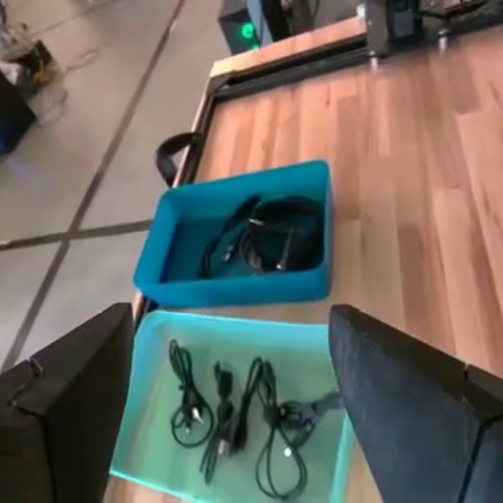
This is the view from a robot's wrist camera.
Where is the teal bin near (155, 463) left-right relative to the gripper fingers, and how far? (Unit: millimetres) 54 mm to the left
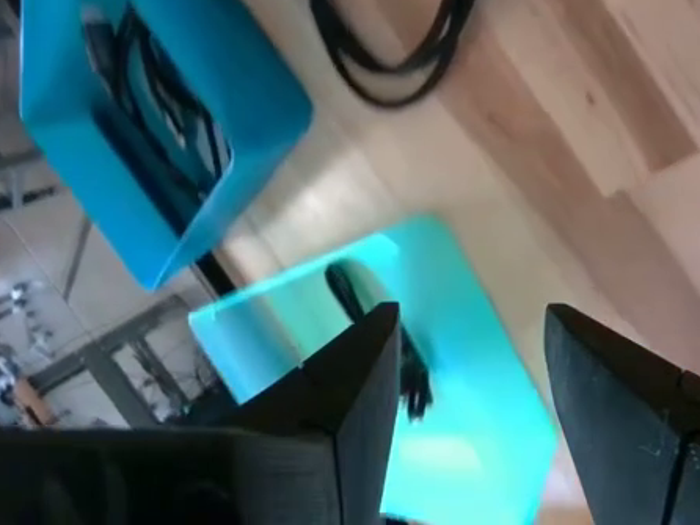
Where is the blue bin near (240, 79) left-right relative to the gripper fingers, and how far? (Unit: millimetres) 113 mm to the left
